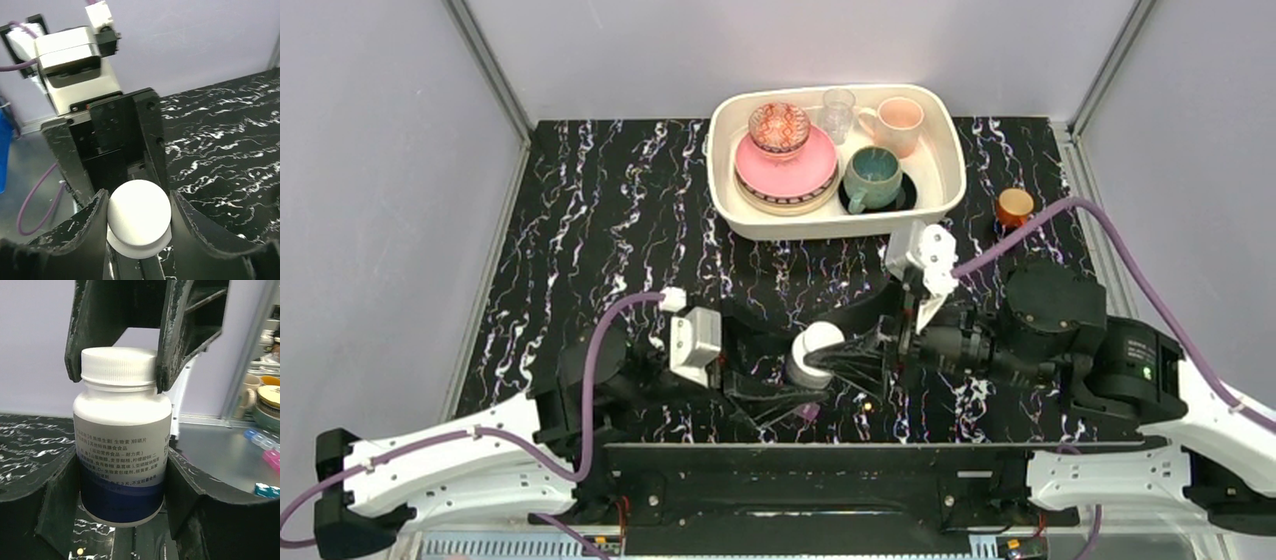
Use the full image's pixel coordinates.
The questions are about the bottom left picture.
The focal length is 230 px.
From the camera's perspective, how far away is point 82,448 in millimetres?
111

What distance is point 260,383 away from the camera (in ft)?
2.553

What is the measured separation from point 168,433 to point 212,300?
79mm

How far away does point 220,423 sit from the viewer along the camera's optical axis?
2.647 ft

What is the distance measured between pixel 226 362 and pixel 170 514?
701 millimetres

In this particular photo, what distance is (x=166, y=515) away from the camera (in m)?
0.501

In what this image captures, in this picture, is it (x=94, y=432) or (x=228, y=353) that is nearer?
(x=94, y=432)

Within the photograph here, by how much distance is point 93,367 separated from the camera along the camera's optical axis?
0.319ft

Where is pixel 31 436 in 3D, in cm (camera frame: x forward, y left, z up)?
(67.8, 33.4, -5.1)

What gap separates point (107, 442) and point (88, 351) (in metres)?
0.042

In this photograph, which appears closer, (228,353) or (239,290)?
(239,290)

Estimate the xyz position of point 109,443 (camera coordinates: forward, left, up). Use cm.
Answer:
(10.2, 1.4, -1.1)

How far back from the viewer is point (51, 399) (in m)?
0.814

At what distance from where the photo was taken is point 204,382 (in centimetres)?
77.2

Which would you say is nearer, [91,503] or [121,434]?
[121,434]

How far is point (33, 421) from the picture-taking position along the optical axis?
741 mm

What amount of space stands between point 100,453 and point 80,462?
0.78 inches
